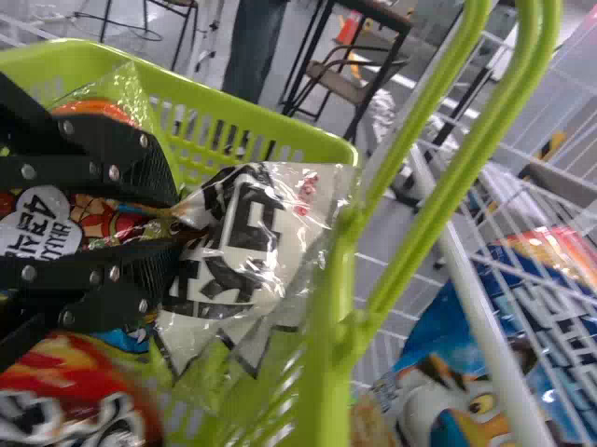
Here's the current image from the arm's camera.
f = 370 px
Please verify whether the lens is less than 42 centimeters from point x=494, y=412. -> yes
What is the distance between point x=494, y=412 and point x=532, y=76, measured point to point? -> 28.7 centimeters
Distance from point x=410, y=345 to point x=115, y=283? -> 35.1 centimeters
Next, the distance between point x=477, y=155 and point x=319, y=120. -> 268.3 centimeters
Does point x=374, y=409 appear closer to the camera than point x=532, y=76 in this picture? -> no
